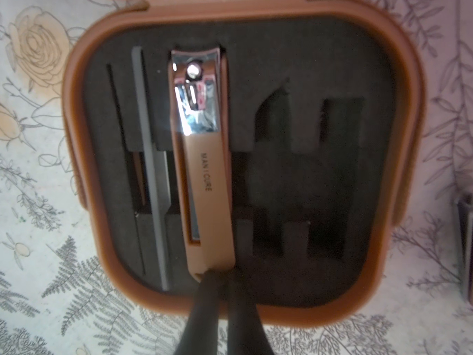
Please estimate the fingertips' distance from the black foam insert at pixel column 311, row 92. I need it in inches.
3.0 inches

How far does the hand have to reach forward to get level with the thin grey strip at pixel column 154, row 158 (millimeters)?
11 millimeters

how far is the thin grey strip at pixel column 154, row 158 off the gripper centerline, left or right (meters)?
0.024 meters to the left

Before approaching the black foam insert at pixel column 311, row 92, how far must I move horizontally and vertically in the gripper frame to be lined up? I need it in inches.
1.1 inches to the right; 2.8 inches up

